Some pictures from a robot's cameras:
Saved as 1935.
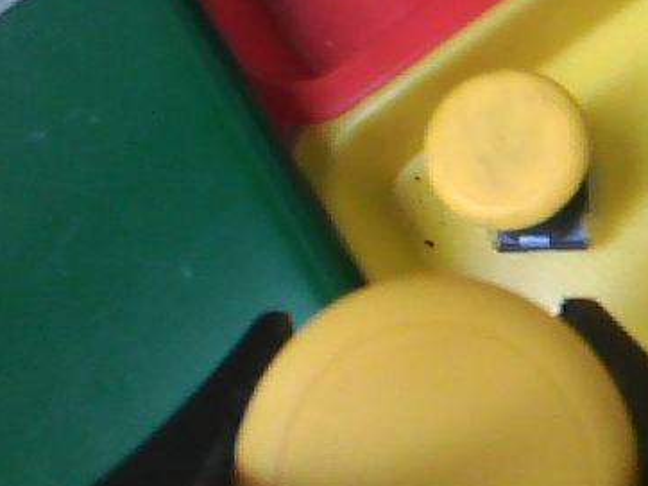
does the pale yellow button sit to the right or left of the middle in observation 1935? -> right
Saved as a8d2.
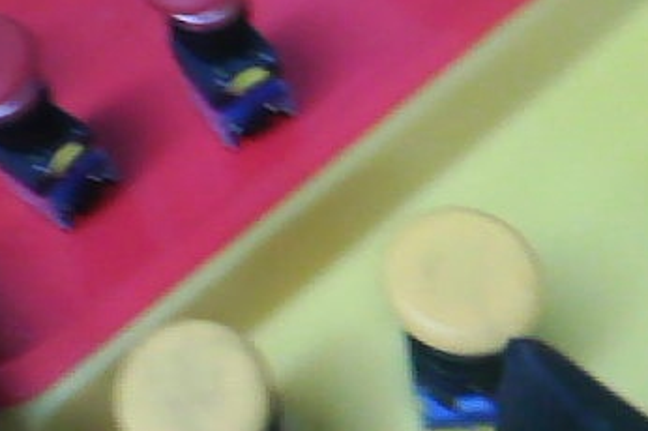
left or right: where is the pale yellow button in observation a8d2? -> right
